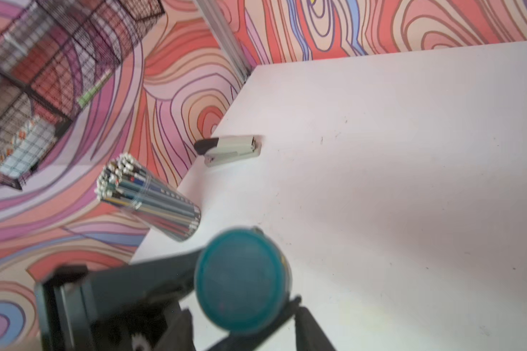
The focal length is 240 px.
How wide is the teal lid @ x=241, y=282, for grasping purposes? 32 millimeters
